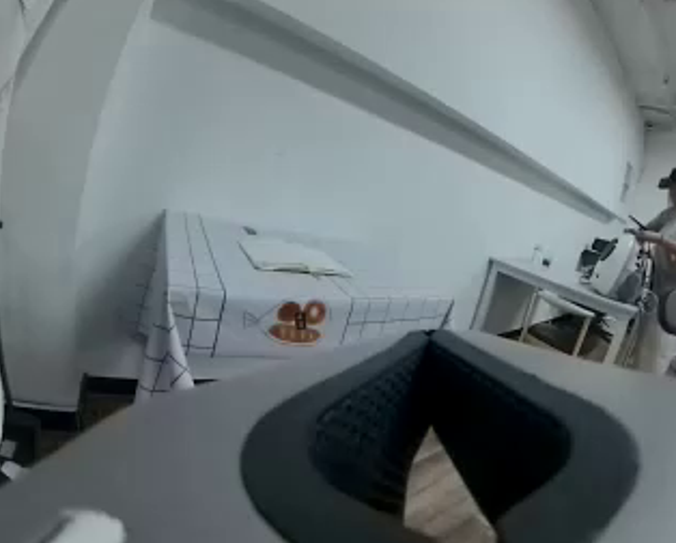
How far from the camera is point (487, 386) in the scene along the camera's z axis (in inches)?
3.20

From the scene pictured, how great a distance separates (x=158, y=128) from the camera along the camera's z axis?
0.97 metres

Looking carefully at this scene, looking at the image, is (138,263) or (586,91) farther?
(586,91)

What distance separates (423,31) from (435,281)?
135.7cm

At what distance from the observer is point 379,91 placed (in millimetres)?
1250

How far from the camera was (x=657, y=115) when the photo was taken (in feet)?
8.92

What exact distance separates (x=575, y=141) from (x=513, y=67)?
3.697ft

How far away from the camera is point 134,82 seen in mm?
880

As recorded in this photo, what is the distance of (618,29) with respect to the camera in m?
1.69

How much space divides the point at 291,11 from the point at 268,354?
0.98 m

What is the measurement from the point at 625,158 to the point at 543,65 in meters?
2.56

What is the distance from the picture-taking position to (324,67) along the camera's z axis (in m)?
1.11

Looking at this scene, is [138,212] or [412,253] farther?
[412,253]

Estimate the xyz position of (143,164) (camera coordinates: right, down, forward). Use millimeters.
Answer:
(-646, -304, 1002)

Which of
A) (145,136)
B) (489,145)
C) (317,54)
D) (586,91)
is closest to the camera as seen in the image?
(145,136)

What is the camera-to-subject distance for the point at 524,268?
6.567 feet

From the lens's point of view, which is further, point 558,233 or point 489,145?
point 558,233

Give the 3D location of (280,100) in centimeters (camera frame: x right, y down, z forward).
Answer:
(-23.5, -60.4, 110.0)

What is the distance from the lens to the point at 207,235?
97.8 cm

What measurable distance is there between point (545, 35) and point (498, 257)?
1605 millimetres

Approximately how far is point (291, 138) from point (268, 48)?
342 millimetres

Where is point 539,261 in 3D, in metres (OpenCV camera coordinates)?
(1.582, -0.007, 2.299)

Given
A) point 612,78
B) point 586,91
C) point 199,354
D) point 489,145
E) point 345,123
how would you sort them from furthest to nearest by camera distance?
point 612,78 → point 586,91 → point 489,145 → point 345,123 → point 199,354
